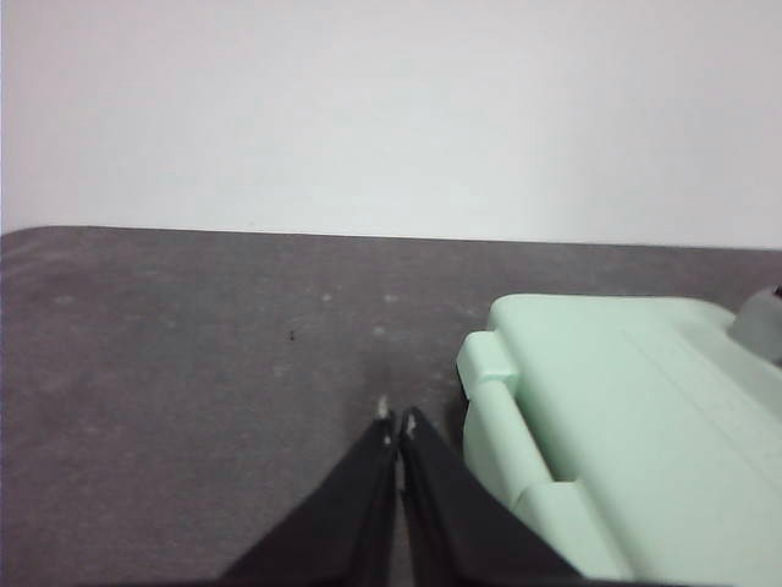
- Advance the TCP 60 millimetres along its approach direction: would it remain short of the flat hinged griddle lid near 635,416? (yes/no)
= yes
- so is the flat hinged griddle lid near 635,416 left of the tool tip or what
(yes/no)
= no
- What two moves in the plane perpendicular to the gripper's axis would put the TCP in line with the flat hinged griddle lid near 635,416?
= right by 105 millimetres and down by 68 millimetres
